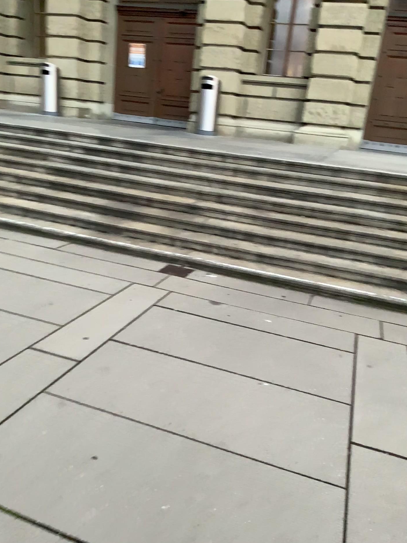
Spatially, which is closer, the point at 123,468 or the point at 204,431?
the point at 123,468

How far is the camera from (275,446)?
239 centimetres

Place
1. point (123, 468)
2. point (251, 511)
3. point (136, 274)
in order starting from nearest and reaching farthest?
point (251, 511) → point (123, 468) → point (136, 274)

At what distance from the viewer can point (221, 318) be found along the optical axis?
3898 millimetres

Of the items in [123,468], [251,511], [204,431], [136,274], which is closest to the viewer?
[251,511]

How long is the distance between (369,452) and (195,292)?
2.34m

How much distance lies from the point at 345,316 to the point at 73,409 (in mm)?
2684

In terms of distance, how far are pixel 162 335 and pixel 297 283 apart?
1917 millimetres

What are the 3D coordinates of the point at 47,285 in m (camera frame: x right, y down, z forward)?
(-1.41, 0.13, 4.15)

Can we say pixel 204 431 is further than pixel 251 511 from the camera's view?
Yes

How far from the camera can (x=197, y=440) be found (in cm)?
237

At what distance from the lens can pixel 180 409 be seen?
2.61 meters

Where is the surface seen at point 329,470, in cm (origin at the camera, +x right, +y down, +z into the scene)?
(62, 97, 225)

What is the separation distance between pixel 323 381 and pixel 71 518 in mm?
1822

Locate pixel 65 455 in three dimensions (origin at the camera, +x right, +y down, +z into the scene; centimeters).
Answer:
(-65, 86, 216)

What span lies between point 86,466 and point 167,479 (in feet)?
1.22

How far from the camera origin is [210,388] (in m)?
2.86

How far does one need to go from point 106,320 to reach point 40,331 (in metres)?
0.51

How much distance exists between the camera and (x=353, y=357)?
3.46 metres

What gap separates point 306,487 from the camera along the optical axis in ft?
6.99

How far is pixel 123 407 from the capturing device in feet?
8.44

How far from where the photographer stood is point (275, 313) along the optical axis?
412cm
